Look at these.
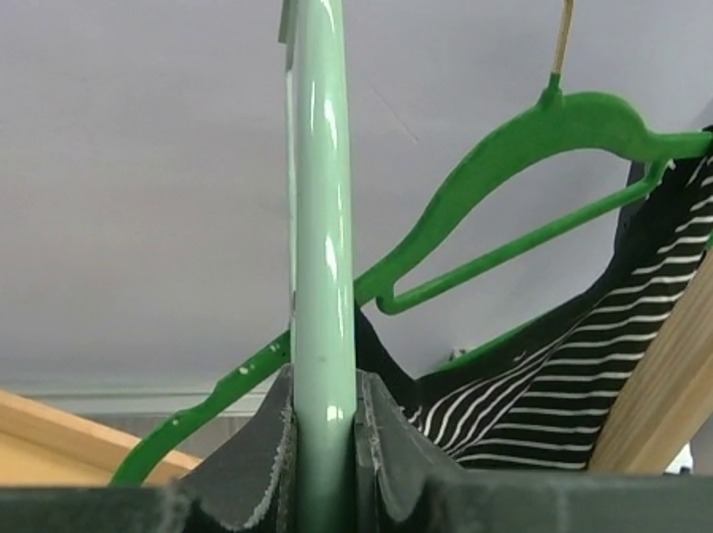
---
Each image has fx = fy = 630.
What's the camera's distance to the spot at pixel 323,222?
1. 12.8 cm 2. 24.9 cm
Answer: 1
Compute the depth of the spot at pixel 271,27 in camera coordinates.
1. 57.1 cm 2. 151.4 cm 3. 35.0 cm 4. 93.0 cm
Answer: 1
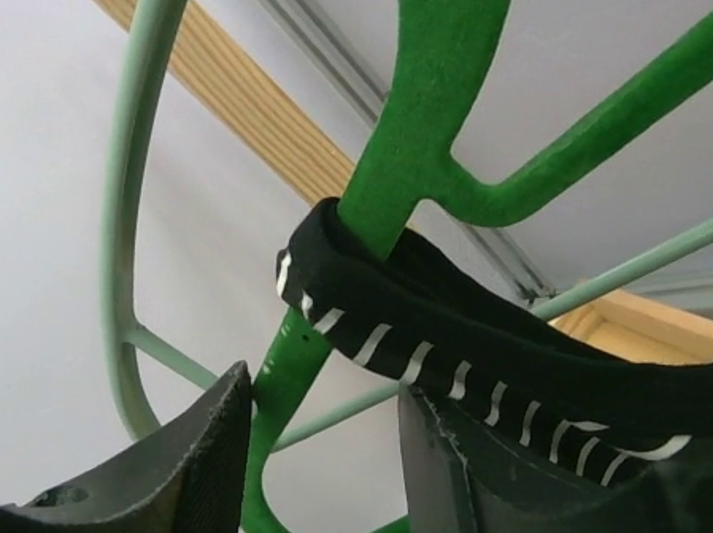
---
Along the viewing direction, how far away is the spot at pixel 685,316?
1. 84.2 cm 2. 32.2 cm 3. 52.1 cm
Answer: 3
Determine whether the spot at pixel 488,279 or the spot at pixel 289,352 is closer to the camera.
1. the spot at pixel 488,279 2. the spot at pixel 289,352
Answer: 2
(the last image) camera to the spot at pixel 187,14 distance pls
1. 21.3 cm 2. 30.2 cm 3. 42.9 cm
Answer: 3
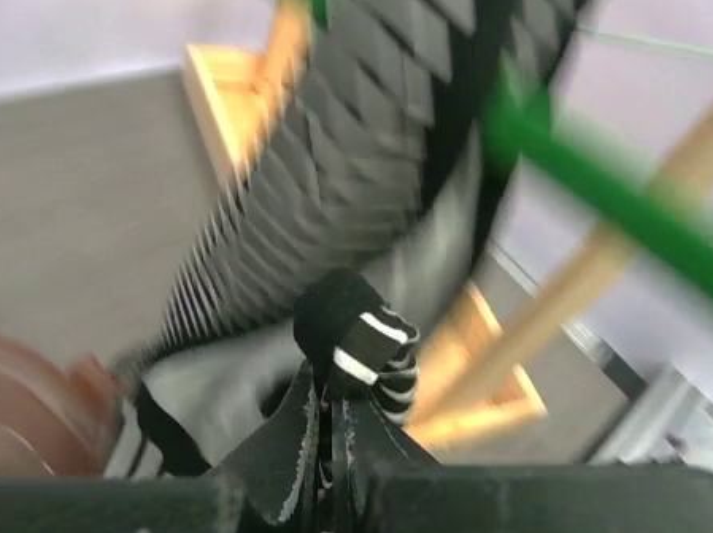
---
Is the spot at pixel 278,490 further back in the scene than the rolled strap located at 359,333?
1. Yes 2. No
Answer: 2
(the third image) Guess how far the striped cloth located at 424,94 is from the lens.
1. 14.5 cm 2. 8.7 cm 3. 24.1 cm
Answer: 1
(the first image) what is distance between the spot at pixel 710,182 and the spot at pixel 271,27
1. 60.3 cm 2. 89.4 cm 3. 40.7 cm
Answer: 3
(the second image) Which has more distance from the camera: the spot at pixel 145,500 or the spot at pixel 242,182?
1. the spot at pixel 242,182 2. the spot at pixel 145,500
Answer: 1
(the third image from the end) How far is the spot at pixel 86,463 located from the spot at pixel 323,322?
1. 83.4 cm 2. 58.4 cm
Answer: 2
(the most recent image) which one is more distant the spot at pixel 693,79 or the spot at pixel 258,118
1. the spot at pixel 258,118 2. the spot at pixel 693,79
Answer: 1
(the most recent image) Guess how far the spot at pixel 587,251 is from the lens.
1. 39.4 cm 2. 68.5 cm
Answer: 1
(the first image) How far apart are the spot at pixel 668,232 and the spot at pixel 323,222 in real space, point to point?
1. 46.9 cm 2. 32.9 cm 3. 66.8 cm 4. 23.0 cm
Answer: 4
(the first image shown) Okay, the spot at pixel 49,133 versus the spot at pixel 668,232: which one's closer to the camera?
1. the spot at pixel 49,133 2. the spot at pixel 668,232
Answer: 2
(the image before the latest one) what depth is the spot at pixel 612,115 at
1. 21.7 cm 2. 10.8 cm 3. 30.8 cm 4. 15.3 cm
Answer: 2
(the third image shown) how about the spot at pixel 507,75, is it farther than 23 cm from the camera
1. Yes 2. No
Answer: 2
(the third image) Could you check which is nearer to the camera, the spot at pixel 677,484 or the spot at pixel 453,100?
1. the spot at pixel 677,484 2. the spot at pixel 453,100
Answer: 1
